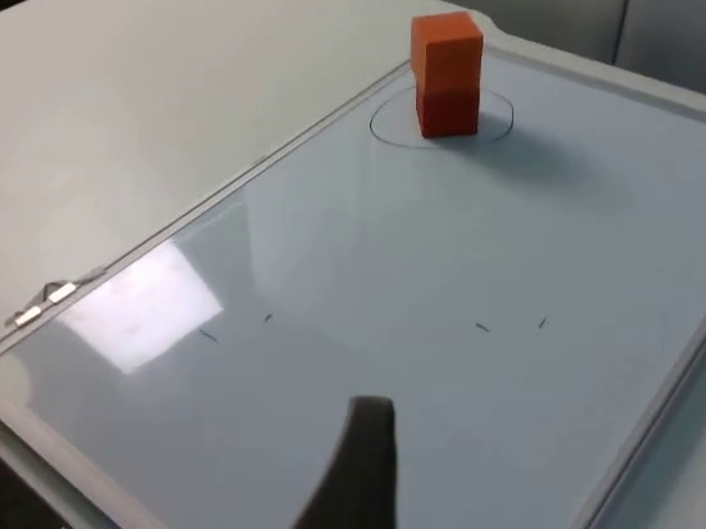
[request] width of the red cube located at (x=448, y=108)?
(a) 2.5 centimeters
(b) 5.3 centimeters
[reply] (b) 5.3 centimeters
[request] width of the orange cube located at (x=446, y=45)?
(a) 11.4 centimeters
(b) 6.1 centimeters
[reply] (b) 6.1 centimeters
